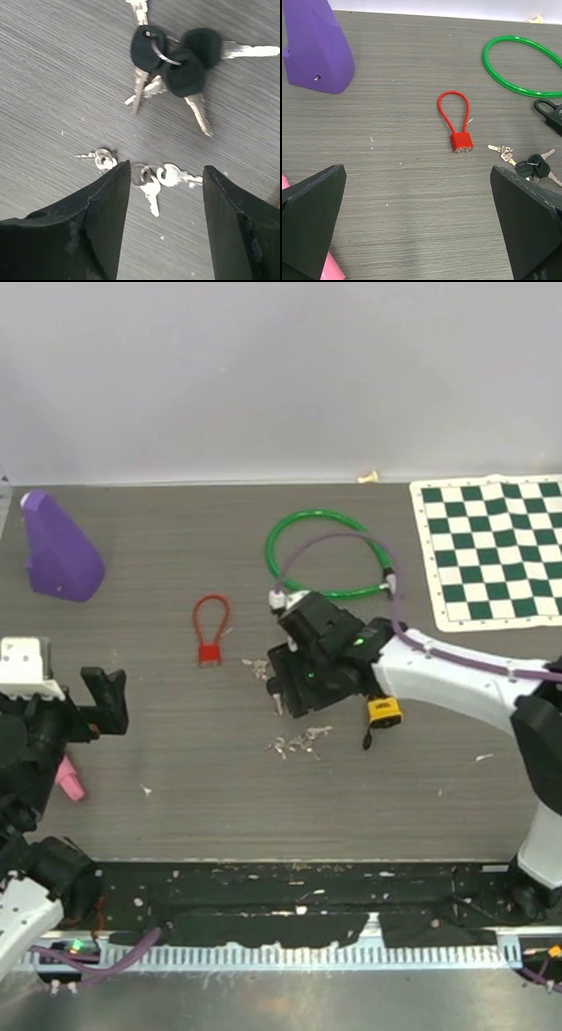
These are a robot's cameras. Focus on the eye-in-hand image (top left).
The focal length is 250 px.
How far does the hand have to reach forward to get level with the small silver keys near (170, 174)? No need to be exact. 28 mm.
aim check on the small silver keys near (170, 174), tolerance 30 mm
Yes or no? No.
